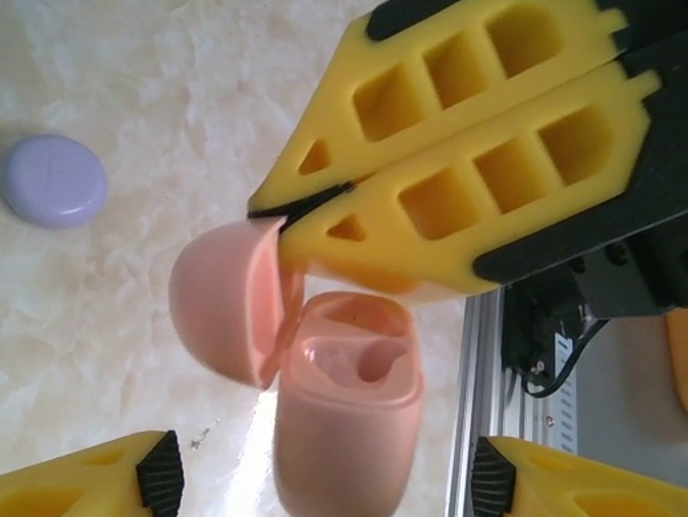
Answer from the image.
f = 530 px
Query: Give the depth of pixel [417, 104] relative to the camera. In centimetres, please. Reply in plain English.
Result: The distance from the camera to pixel [417, 104] comes out to 8.8cm.
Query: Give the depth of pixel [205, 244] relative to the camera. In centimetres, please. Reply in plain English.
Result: The distance from the camera to pixel [205, 244] comes out to 7.6cm.
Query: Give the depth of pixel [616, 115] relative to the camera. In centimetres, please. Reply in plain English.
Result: The distance from the camera to pixel [616, 115] comes out to 8.2cm.
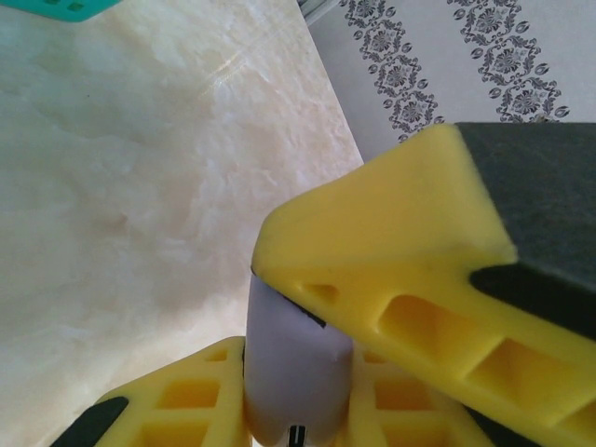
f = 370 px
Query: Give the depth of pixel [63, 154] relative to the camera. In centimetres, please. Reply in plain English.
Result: The distance from the camera to pixel [63, 154] comes out to 16.8cm.
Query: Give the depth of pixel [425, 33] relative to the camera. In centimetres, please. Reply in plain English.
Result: The distance from the camera to pixel [425, 33] comes out to 52.1cm.
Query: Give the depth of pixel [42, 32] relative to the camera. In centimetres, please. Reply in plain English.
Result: The distance from the camera to pixel [42, 32] comes out to 18.2cm.
